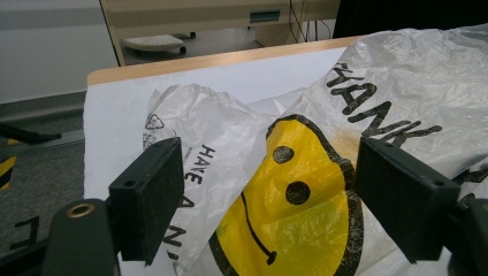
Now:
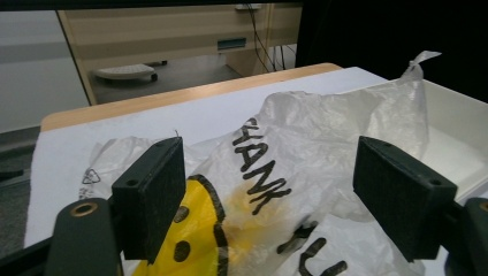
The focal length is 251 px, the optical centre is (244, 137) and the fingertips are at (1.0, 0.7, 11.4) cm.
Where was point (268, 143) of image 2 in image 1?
[376, 83]
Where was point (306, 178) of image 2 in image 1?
[447, 118]
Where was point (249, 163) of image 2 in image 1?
[353, 106]
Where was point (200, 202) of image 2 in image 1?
[307, 143]
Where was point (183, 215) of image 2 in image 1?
[288, 155]
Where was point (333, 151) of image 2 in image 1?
[476, 89]
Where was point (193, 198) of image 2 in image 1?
[296, 137]
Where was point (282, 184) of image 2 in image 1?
[413, 125]
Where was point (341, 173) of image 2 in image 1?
out of view
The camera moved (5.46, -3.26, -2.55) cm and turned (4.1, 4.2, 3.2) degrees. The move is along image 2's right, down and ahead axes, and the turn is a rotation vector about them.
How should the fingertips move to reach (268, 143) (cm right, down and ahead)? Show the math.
Match in image 1: (376, 83)
Lens distortion: small
With the camera's turn undone = (376, 83) rotated by (-4.1, -4.2, -3.2) degrees = (349, 97)
Parallax in x = 349 − 268 = 81 px
Pixels from centre = 349 − 244 = 105 px
Depth = (focal length × move right − pixels from centre × move ahead) ÷ parallax = (251 × 5.46 − 105 × (-2.55)) ÷ 81 = (1370.46 − (-267.75)) ÷ 81 = 1638.21 ÷ 81 = 20.2 cm
Right of the camera = (x − centre x) × depth ÷ focal length = (268 − 244) × 20.2 ÷ 251 = 1.9 cm
Down from the camera = (y − centre y) × depth ÷ focal length = (143 − 137) × 20.2 ÷ 251 = 0.5 cm
From the fingertips = (right, down, depth) − fingertips = (1.9, 0.5, 20.2) − (1.0, 0.7, 11.4) = (0.9, -0.2, 8.8) cm
Between the fingers? no
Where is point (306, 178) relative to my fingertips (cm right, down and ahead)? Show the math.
Match in image 1: (447, 118)
Lens distortion: small
With the camera's turn undone = (447, 118) rotated by (-4.1, -4.2, -3.2) degrees = (417, 126)
Parallax in x = 417 − 306 = 111 px
Pixels from centre = 417 − 244 = 173 px
Depth = (focal length × move right − pixels from centre × move ahead) ÷ parallax = (251 × 5.46 − 173 × (-2.55)) ÷ 111 = (1370.46 − (-441.15)) ÷ 111 = 1811.61 ÷ 111 = 16.3 cm
Right of the camera = (x − centre x) × depth ÷ focal length = (306 − 244) × 16.3 ÷ 251 = 4.0 cm
Down from the camera = (y − centre y) × depth ÷ focal length = (178 − 137) × 16.3 ÷ 251 = 2.7 cm
From the fingertips = (right, down, depth) − fingertips = (4.0, 2.7, 16.3) − (1.0, 0.7, 11.4) = (3.0, 2.0, 4.9) cm
Between the fingers? no
